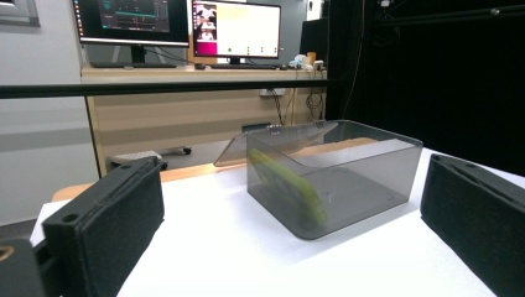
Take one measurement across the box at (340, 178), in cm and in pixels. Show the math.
Real span ≈ 25.4 cm
Edges: (248, 184), (414, 175)
Span in the image = √((414 - 248)² + (184 - 175)²) = 166 px
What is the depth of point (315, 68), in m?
1.876
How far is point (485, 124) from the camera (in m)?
1.188
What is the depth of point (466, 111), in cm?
125.0
